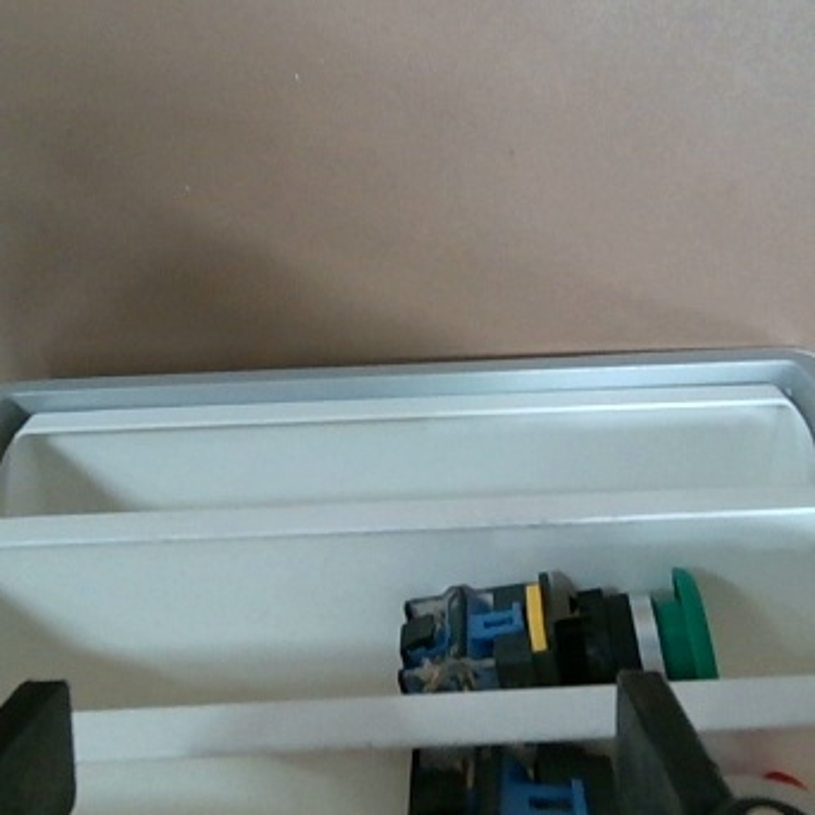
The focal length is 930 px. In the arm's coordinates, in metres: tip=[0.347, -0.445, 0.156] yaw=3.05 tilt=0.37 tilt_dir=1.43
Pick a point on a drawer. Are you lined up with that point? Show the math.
Drawer: pixel (399, 592)
Spot straight below the gripper: (383, 321)
Error right in the image ≈ 0.006 m
Error up in the image ≈ -0.037 m
Image right, in the arm's axes = (cos(yaw), sin(yaw)) = (cos(3.05), sin(3.05)) = (-0.996, 0.091)
Image up, in the arm's axes = (-sin(yaw), cos(yaw)) = (-0.091, -0.996)
Move = error right × image right + error up × image up = 0.006 × (-0.996, 0.091) + (-0.037) × (-0.091, -0.996) = (-0.003, 0.037) m
New position = tip + move = (0.347, -0.445) + (-0.003, 0.037) = (0.344, -0.408) m
Length of the move = √((-0.003)² + 0.037²) = 0.037 m
Lined up (within 0.02 m)? 0.037 ≥ 0.02, so no
